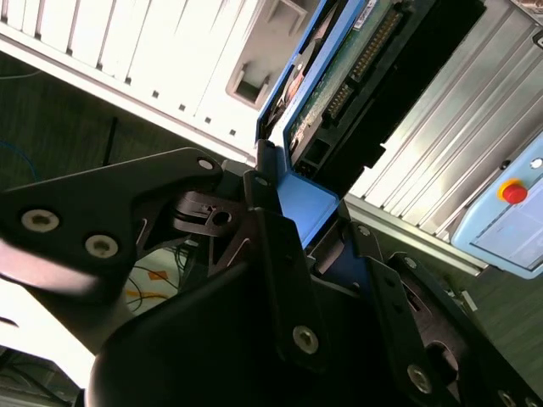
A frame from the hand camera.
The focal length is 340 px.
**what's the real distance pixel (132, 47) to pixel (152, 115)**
roughly 9.1 cm

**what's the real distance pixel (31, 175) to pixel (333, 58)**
roughly 174.1 cm

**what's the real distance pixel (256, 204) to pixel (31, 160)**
roughly 171.4 cm

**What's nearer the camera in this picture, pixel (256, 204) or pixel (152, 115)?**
pixel (256, 204)

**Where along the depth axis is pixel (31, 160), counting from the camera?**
roughly 145.4 cm

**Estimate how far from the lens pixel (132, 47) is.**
roughly 44.1 cm

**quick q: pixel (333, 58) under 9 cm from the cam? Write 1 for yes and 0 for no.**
0

